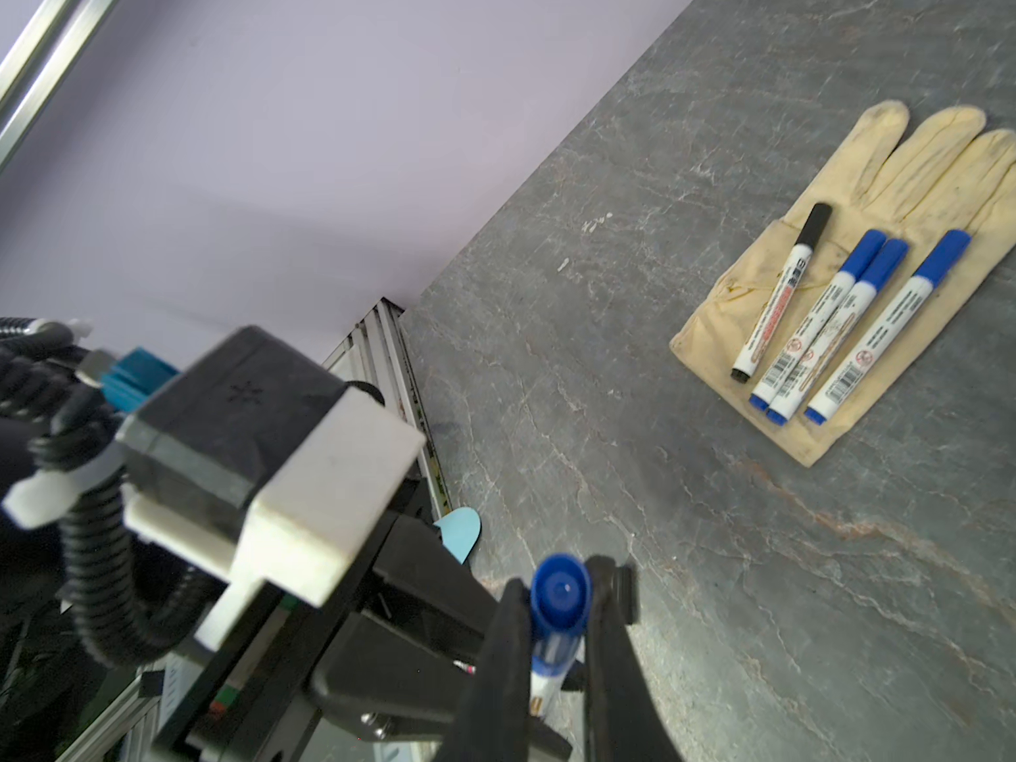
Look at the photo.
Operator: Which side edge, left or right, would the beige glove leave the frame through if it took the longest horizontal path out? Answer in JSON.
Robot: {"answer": "left"}
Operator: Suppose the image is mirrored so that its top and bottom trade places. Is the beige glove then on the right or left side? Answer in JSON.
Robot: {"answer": "right"}
